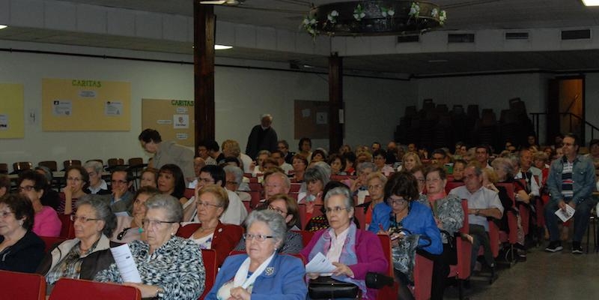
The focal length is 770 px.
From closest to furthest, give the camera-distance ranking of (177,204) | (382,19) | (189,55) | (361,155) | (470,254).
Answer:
1. (177,204)
2. (470,254)
3. (382,19)
4. (361,155)
5. (189,55)

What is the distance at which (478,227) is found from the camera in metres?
7.35

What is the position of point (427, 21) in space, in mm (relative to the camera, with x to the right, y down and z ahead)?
(1515, -1524, 9125)

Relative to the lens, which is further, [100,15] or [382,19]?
[100,15]

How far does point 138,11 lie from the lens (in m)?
12.9

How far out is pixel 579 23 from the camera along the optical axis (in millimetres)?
15852

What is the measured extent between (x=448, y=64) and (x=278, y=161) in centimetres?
1067

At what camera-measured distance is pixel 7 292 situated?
11.6ft

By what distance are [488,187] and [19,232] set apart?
193 inches

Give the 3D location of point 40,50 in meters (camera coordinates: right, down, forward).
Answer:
(-4.61, -1.77, 13.69)

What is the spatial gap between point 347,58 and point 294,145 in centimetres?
274

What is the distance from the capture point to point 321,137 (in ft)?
68.2

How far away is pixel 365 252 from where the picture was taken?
4.68 metres

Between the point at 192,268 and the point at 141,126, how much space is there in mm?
12085

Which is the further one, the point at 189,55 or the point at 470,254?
the point at 189,55

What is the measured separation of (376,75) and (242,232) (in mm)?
17751

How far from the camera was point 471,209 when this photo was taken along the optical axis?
24.5 ft

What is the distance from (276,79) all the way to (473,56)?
4.80 metres

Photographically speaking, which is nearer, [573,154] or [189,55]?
[573,154]

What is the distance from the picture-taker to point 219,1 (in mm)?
10023

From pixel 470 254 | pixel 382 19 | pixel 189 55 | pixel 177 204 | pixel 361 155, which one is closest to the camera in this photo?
pixel 177 204

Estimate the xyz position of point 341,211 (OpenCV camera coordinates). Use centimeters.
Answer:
(26, 38, 477)

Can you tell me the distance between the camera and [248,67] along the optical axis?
58.9 ft
